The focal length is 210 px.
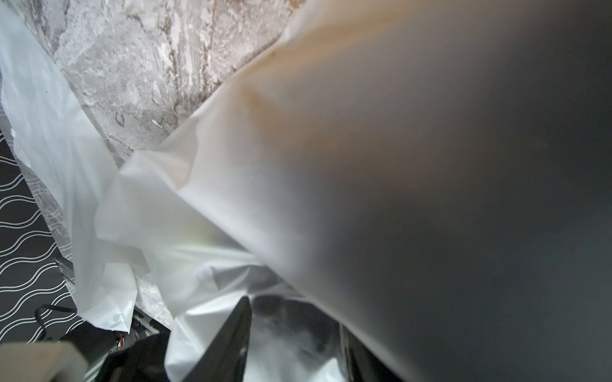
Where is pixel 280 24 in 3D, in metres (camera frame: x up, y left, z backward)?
(0.067, 0.007, -0.095)

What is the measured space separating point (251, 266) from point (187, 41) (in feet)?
0.408

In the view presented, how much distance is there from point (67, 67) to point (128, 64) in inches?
3.99

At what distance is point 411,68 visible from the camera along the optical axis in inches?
3.04

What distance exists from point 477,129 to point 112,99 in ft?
0.788

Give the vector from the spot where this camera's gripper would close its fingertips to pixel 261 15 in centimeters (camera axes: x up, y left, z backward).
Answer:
(12.4, 1.7, -0.3)

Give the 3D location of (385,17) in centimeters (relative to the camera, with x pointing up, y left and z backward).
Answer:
(5.7, -3.2, -7.7)

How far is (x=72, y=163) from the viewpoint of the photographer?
0.242 metres

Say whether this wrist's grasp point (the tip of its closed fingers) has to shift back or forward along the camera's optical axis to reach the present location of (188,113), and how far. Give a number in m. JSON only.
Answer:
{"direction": "forward", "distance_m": 0.043}

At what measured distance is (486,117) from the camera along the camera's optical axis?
71 mm

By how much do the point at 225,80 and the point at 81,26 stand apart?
15.1 centimetres

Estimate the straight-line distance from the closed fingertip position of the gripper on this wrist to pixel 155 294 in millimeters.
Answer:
247

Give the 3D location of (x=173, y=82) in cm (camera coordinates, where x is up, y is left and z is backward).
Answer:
(6.3, 7.9, -13.7)

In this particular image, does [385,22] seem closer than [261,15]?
Yes

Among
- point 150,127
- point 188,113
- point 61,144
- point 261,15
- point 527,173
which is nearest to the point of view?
point 527,173

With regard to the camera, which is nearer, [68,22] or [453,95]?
[453,95]

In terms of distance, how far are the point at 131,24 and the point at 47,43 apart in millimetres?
142

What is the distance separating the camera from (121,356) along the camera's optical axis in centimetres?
13.8

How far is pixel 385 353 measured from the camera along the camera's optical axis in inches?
2.52

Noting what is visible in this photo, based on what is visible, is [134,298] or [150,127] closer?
[150,127]

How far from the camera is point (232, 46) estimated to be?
110mm

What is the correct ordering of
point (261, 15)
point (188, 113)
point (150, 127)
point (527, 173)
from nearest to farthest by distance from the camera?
point (527, 173) → point (261, 15) → point (188, 113) → point (150, 127)

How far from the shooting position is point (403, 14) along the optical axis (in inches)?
2.94

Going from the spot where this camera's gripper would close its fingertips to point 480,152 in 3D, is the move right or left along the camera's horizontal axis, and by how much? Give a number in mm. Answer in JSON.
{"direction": "right", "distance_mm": 63}

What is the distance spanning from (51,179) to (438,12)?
477 millimetres

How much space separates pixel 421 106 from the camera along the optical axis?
0.257 ft

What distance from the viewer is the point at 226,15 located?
10.6cm
